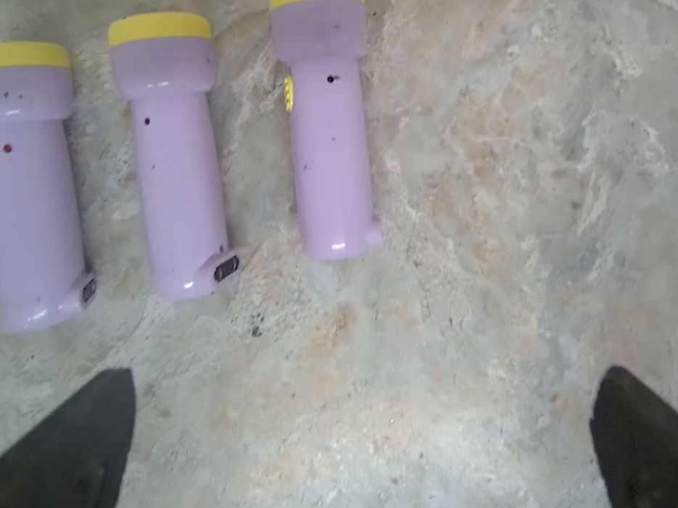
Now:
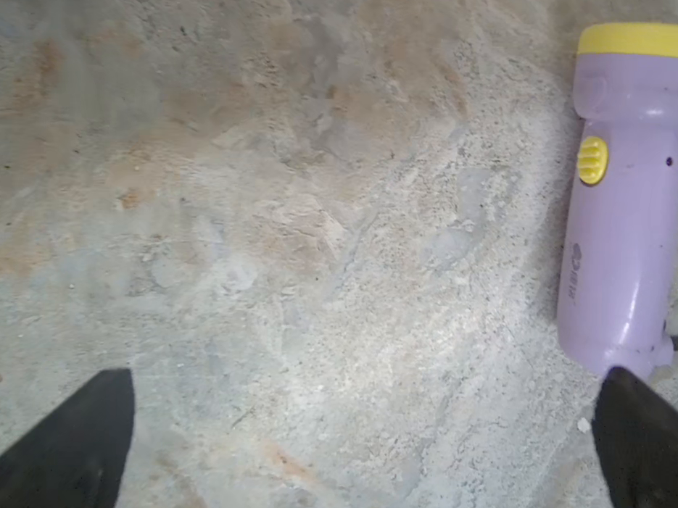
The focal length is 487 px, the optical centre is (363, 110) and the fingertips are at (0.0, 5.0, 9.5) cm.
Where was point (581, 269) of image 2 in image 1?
out of view
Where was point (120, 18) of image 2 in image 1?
[405, 300]
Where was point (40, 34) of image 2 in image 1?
[342, 297]
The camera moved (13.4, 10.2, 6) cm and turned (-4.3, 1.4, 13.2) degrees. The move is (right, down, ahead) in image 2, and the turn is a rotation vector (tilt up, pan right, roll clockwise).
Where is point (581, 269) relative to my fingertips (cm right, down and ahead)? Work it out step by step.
In image 1: out of view, so can't triangulate
Estimated depth ≈ 18.8 cm
Right of the camera ≈ 8.4 cm
Down from the camera ≈ 5.8 cm
From the fingertips = (right, down, depth) - fingertips = (8.4, 5.8, 18.8) - (0.0, 5.0, 9.5) = (8.4, 0.8, 9.3) cm
If I closed now, would that point be between the fingertips? no
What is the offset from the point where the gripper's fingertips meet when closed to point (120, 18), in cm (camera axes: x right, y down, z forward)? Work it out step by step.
In image 1: (405, 300)
Lens distortion: small
Corrected for the turn = (405, 300) rotated by (4.3, -1.4, -13.2) degrees = (429, 246)
Parallax in x = 429 - 120 = 309 px
Pixels from centre = 429 - 363 = 66 px
Depth = (focal length · move right - pixels from centre · move ahead) / parallax = (487 · 13.4 - 66 · 6) / 309 = (6525.8 - 396) / 309 = 6129.8 / 309 = 19.8 cm
Right of the camera ≈ -9.9 cm
Down from the camera ≈ -3.5 cm
From the fingertips = (right, down, depth) - fingertips = (-9.9, -3.5, 19.8) - (0.0, 5.0, 9.5) = (-9.9, -8.5, 10.3) cm
If I closed now, would that point be between the fingertips? no
